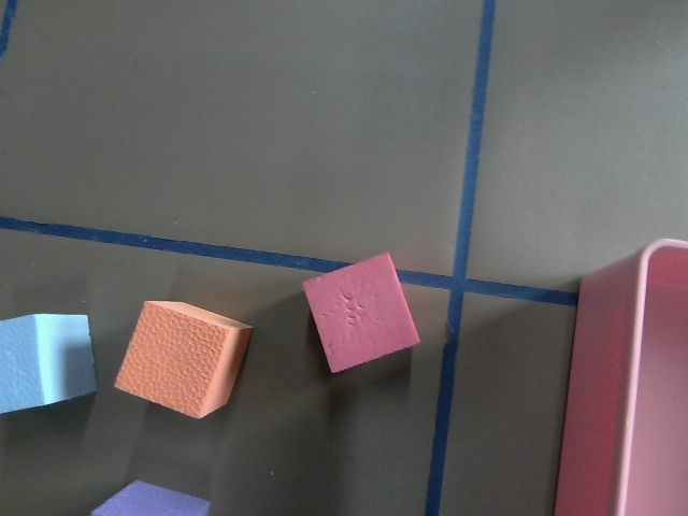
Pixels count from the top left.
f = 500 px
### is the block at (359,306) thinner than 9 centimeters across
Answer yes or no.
yes

